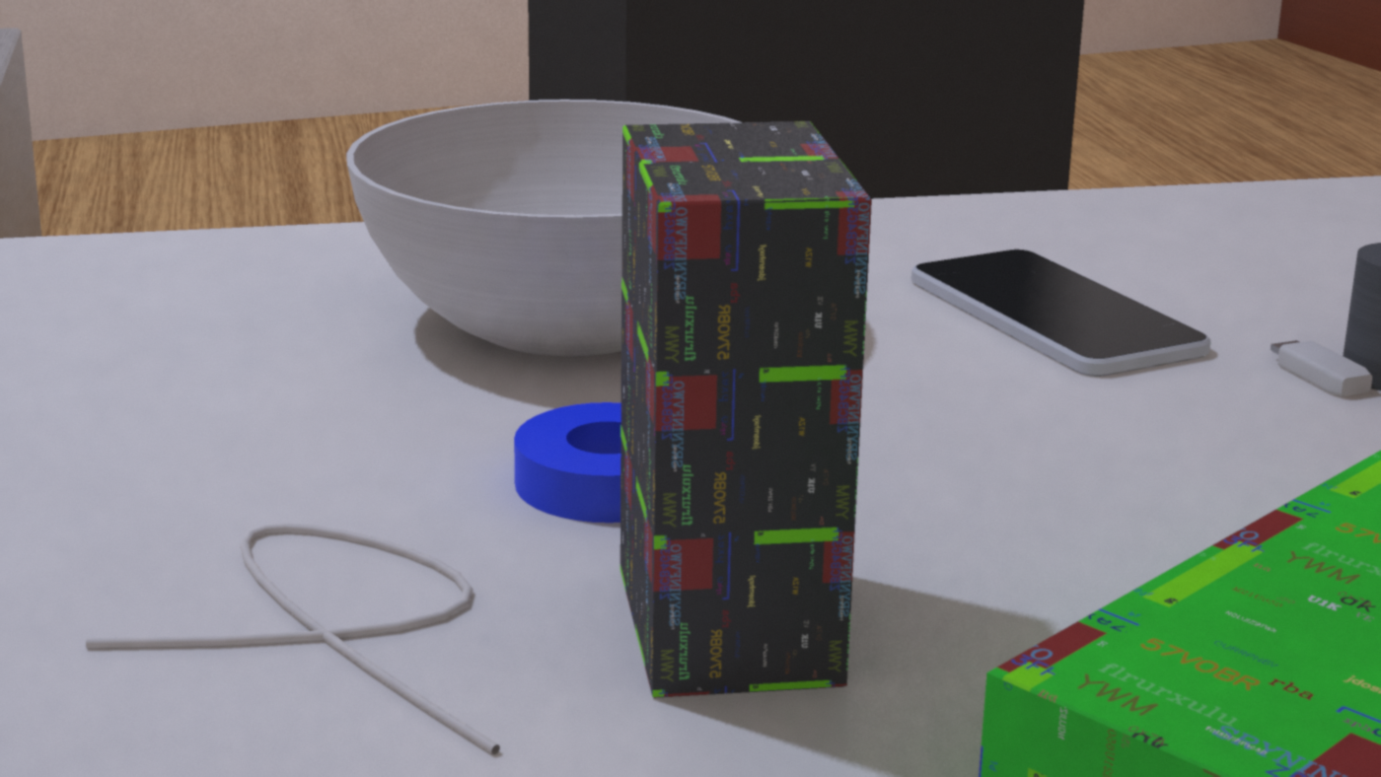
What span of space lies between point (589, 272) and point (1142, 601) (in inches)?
13.13

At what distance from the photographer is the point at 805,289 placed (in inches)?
24.03

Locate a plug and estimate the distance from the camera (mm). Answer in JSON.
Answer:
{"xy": [1323, 368], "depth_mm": 906}

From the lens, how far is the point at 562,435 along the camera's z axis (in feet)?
2.622

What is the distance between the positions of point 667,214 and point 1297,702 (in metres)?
0.216

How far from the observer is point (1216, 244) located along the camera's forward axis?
1.103m

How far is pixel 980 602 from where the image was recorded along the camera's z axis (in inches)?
28.26

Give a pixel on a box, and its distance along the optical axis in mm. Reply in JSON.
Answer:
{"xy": [740, 403], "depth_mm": 621}

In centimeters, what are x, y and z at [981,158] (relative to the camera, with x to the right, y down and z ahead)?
(27.4, -21.7, 197.9)

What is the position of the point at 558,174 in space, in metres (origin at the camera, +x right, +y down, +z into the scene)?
(-0.065, -0.106, 1.034)

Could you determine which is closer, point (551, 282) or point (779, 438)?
point (779, 438)

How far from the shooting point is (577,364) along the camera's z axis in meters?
0.923

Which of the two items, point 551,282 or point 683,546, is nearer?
point 683,546

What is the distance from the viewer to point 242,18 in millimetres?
3988

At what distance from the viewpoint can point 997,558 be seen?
75.0cm

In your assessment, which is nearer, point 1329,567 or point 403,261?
point 1329,567

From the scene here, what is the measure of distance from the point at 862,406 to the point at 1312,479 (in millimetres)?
184

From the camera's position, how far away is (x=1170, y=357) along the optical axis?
3.061 ft

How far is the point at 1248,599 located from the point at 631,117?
50.4cm
